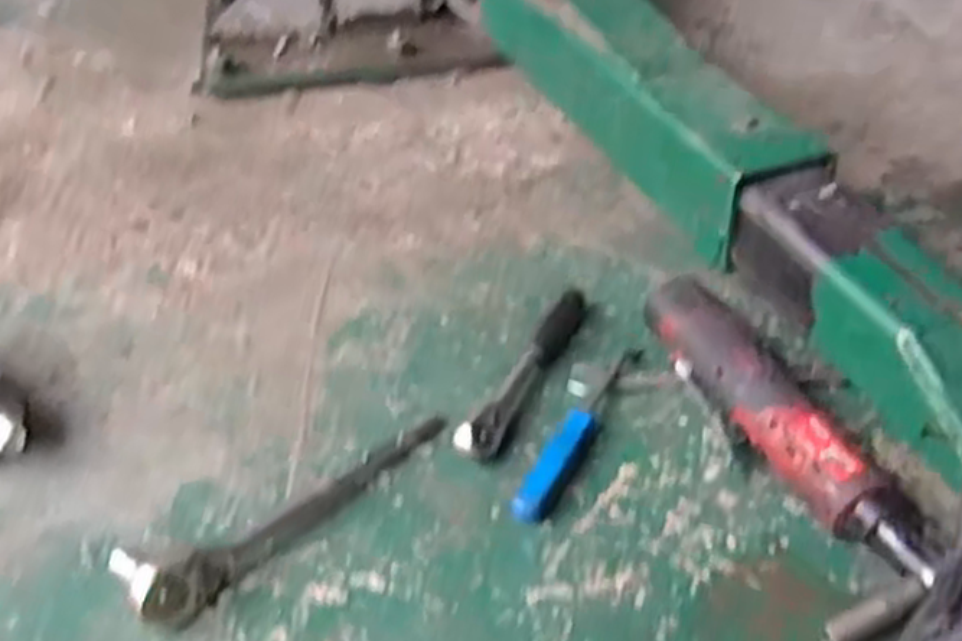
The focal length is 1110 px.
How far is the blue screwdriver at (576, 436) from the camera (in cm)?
76.9
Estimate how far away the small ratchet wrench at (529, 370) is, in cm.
81.4
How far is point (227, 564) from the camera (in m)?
0.705
